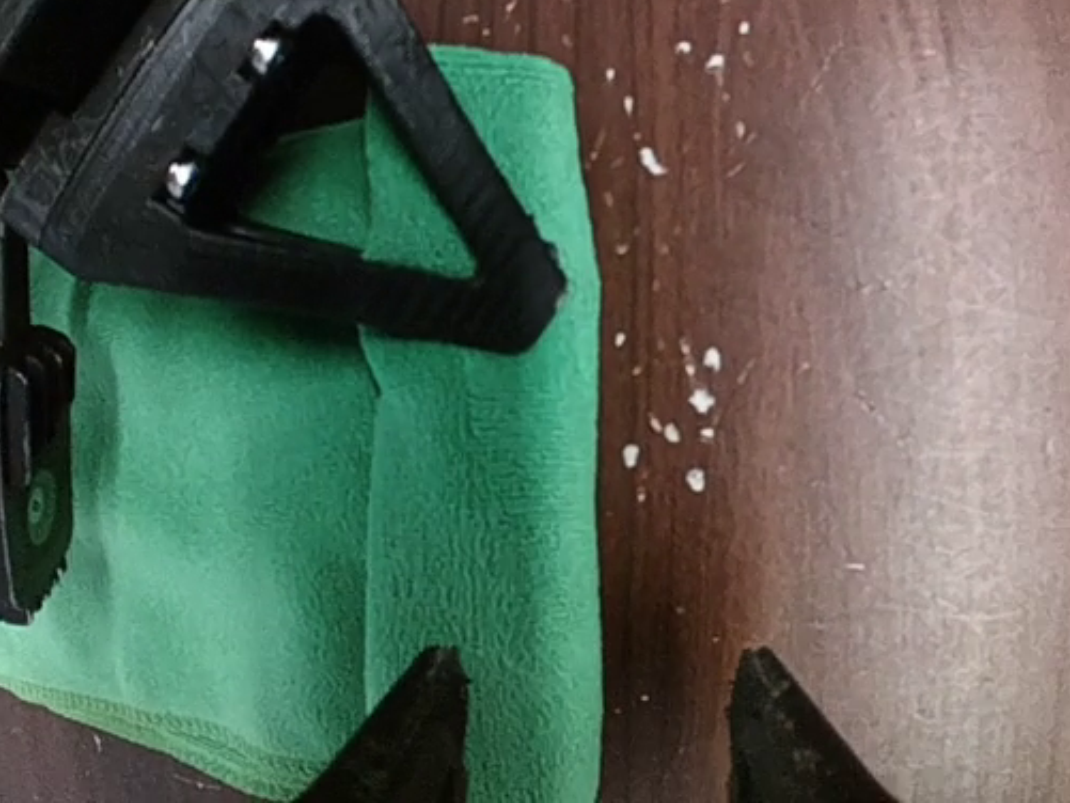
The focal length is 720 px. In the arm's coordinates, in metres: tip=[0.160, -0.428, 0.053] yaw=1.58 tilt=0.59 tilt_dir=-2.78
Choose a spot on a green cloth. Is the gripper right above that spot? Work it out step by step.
Green cloth: at (308, 509)
Going straight down, the gripper lands at: (640, 608)
Error right in the image ~ -0.065 m
Error up in the image ~ 0.018 m
Image right, in the arm's axes = (cos(yaw), sin(yaw)) = (cos(1.58), sin(1.58)) = (-0.009, 1.000)
Image up, in the arm's axes = (-sin(yaw), cos(yaw)) = (-1.000, -0.009)
Move = error right * image right + error up * image up = -0.065 * (-0.009, 1.000) + 0.018 * (-1.000, -0.009) = (-0.017, -0.065) m
Goal = tip + move = (0.160, -0.428) + (-0.017, -0.065) = (0.143, -0.493) m
Length of the move = sqrt((-0.017)**2 + (-0.065)**2) = 0.067 m
Lined up (within 0.02 m)? 0.067 >= 0.02, so no
